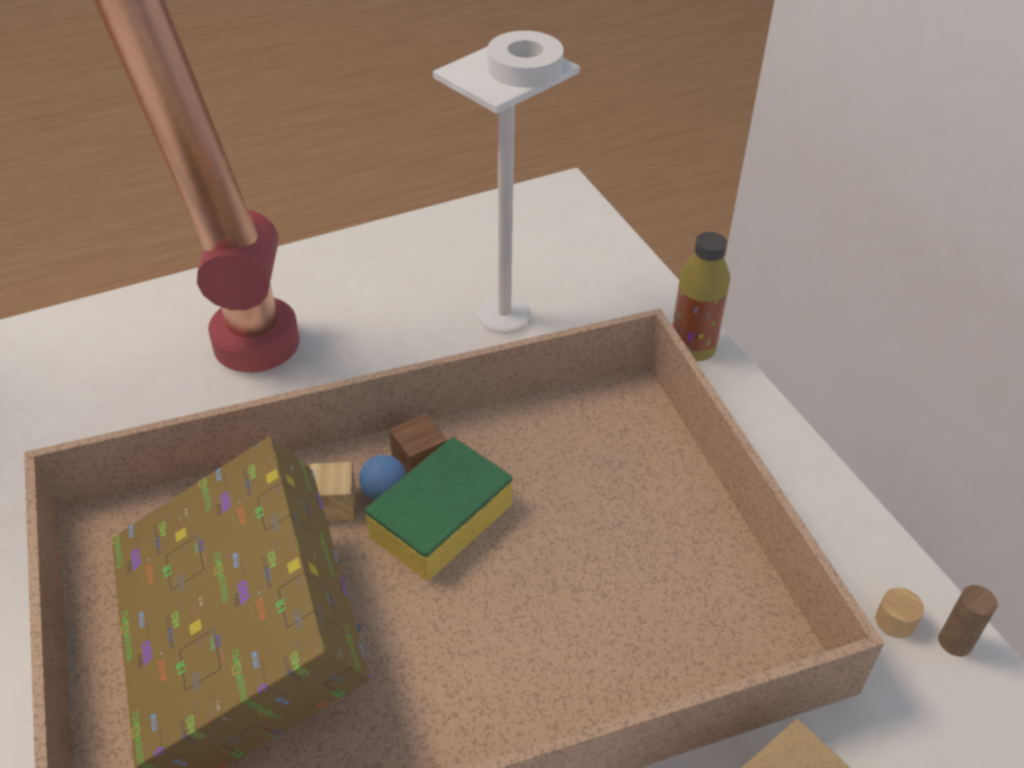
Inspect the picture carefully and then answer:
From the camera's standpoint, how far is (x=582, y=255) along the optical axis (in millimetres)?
1245

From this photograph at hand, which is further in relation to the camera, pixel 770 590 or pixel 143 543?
pixel 770 590

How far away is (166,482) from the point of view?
995 mm

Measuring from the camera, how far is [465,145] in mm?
3091

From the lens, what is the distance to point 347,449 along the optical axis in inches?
40.40

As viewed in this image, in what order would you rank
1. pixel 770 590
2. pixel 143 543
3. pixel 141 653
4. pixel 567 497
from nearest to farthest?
pixel 141 653
pixel 143 543
pixel 770 590
pixel 567 497

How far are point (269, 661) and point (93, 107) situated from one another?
2.883 metres

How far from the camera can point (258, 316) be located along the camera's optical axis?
107.4cm

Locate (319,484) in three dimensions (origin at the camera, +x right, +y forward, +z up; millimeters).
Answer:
(-170, 947, -89)

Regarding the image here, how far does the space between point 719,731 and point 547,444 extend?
0.326m

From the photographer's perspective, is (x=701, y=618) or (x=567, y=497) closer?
(x=701, y=618)

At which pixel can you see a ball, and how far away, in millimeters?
[380,475], 953 millimeters

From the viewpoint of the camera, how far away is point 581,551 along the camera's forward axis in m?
0.945

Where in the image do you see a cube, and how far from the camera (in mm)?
(336, 489), 943 mm

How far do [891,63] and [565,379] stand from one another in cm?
52.4

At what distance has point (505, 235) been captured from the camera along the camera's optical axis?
1080 millimetres

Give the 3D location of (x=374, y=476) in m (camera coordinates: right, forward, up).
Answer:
(-0.122, 0.953, -0.082)

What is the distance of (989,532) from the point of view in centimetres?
128.1

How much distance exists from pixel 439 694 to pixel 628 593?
0.183 m
